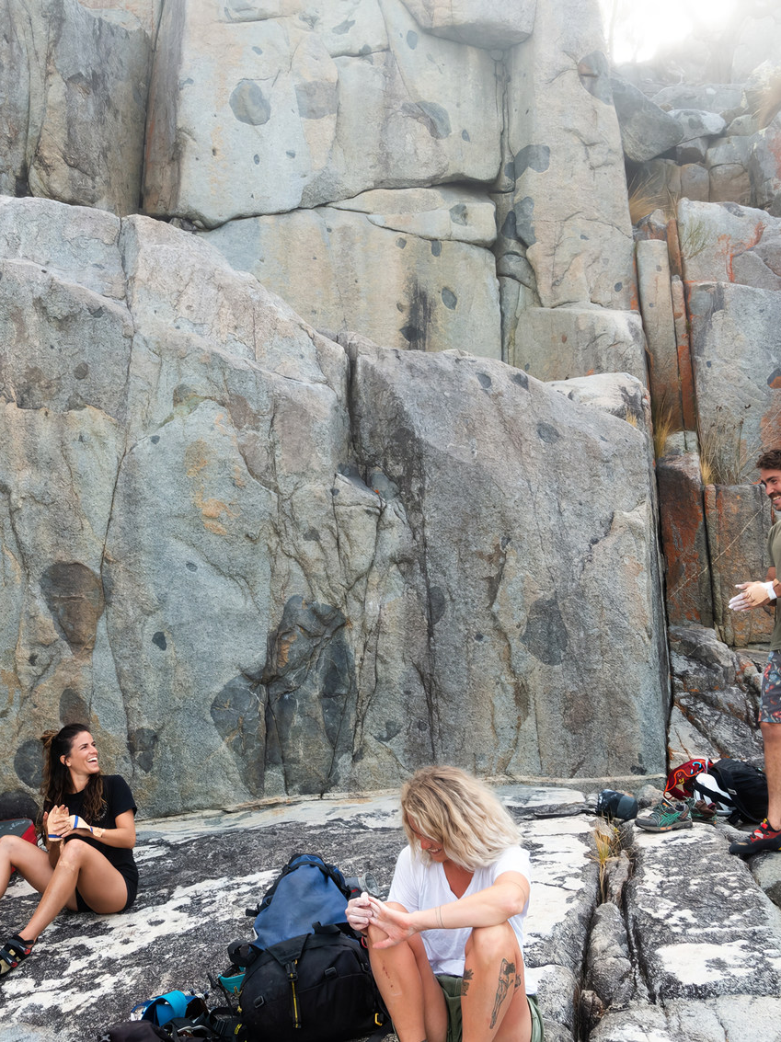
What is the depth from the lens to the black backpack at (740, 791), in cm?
476.6
